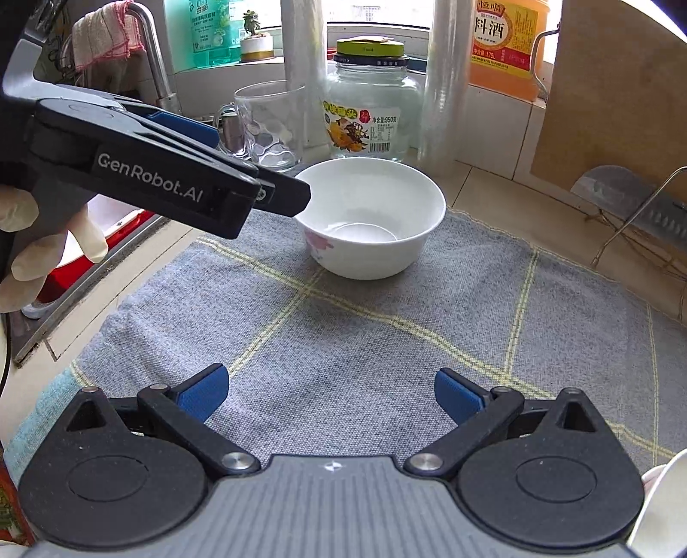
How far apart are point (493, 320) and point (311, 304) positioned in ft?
0.426

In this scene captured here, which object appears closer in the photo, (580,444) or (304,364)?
(580,444)

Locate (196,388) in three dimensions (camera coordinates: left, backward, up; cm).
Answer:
(4.5, -9.6, -3.1)

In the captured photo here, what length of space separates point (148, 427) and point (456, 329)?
187 mm

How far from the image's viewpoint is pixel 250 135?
1.018 feet

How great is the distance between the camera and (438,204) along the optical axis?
210 mm

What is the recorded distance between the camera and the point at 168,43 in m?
0.441

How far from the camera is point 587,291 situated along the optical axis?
22.0cm

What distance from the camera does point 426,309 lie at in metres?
0.214

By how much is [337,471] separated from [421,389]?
0.135m

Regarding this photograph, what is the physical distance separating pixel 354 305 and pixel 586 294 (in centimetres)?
21.1

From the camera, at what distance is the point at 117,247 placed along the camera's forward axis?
265mm

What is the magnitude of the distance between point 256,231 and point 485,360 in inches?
8.41

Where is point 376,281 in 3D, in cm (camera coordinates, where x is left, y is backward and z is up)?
(-3.2, -23.1, 0.9)

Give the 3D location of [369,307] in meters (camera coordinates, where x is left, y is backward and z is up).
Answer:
(-0.025, -0.216, -0.009)

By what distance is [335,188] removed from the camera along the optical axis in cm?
25.0

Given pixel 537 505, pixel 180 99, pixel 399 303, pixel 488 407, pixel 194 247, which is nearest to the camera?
pixel 537 505

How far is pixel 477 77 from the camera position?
282 mm

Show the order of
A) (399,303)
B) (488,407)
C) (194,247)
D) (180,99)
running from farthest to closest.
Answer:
(180,99)
(194,247)
(399,303)
(488,407)

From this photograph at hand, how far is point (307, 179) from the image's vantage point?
0.236 meters

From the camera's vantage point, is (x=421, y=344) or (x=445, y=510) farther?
(x=421, y=344)

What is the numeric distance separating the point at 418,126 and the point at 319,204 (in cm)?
16.9

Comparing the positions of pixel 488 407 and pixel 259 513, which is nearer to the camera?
pixel 259 513
